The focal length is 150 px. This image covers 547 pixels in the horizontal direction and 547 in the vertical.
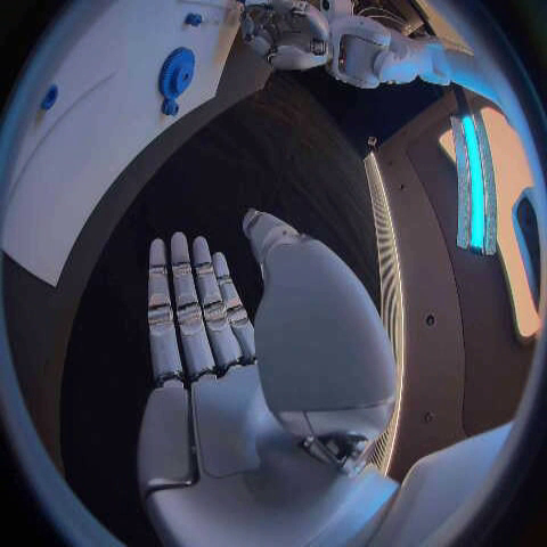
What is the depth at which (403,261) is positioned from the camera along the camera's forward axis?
117.5cm

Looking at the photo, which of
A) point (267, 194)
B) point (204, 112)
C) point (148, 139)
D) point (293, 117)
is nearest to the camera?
point (148, 139)

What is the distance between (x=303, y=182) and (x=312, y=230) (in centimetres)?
30.5

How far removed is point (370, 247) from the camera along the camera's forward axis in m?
1.353

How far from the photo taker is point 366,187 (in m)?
1.722

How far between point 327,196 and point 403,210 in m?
1.082

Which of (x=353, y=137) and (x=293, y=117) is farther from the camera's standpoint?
(x=353, y=137)

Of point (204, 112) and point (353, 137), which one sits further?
point (353, 137)

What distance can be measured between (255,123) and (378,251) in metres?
1.535

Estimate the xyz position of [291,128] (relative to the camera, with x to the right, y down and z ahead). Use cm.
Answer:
(19.2, -101.6, 111.0)

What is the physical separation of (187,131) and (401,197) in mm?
2133

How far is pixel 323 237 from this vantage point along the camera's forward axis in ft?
3.217

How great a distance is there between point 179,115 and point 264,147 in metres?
0.839

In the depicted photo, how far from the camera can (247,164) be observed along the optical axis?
78.9 centimetres

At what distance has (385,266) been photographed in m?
1.306

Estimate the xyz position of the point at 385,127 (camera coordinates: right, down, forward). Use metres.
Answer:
(1.873, -1.882, 1.604)

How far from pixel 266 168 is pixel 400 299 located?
1.434 m

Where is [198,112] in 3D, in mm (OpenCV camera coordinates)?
(-155, -284, 246)

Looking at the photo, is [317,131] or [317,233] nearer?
[317,233]

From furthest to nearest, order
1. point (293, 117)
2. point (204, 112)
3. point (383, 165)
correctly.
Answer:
point (383, 165) → point (293, 117) → point (204, 112)

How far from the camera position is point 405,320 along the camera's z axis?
1012 mm

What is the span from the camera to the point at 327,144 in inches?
55.30

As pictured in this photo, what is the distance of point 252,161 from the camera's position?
812mm
